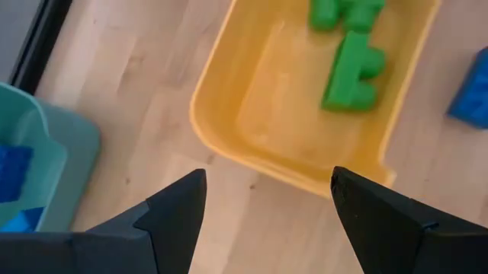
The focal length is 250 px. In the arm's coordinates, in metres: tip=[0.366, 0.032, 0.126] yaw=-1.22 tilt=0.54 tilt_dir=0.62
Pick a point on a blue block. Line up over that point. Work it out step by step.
Blue block: at (16, 155)
Spot straight below the gripper: (279, 182)
Error right in the image ≈ -0.297 m
Error up in the image ≈ 0.031 m
Image right, in the arm's axes = (cos(yaw), sin(yaw)) = (cos(-1.22), sin(-1.22)) = (0.344, -0.939)
Image up, in the arm's axes = (-sin(yaw), cos(yaw)) = (0.939, 0.344)
Move = error right × image right + error up × image up = -0.297 × (0.344, -0.939) + 0.031 × (0.939, 0.344) = (-0.073, 0.290) m
Goal = tip + move = (0.366, 0.032) + (-0.073, 0.290) = (0.293, 0.322) m
Length of the move = √((-0.073)² + 0.290²) = 0.299 m
Lined up before the move (within 0.02 m)? 0.299 ≥ 0.02, so no
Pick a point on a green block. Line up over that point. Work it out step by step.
Green block: at (349, 95)
Spot straight below the gripper: (279, 182)
Error right in the image ≈ 0.062 m
Error up in the image ≈ 0.071 m
Image right, in the arm's axes = (cos(yaw), sin(yaw)) = (cos(-1.22), sin(-1.22)) = (0.344, -0.939)
Image up, in the arm's axes = (-sin(yaw), cos(yaw)) = (0.939, 0.344)
Move = error right × image right + error up × image up = 0.062 × (0.344, -0.939) + 0.071 × (0.939, 0.344) = (0.088, -0.034) m
Goal = tip + move = (0.366, 0.032) + (0.088, -0.034) = (0.454, -0.002) m
Length of the move = √(0.088² + (-0.034)²) = 0.094 m
Lined up before the move (within 0.02 m)? 0.094 ≥ 0.02, so no
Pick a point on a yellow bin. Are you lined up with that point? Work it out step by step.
Yellow bin: at (261, 122)
Spot straight below the gripper: (279, 182)
Error right in the image ≈ -0.016 m
Error up in the image ≈ 0.059 m
Image right, in the arm's axes = (cos(yaw), sin(yaw)) = (cos(-1.22), sin(-1.22)) = (0.344, -0.939)
Image up, in the arm's axes = (-sin(yaw), cos(yaw)) = (0.939, 0.344)
Move = error right × image right + error up × image up = -0.016 × (0.344, -0.939) + 0.059 × (0.939, 0.344) = (0.050, 0.035) m
Goal = tip + move = (0.366, 0.032) + (0.050, 0.035) = (0.416, 0.067) m
Length of the move = √(0.050² + 0.035²) = 0.061 m
Lined up (within 0.02 m)? 0.061 ≥ 0.02, so no
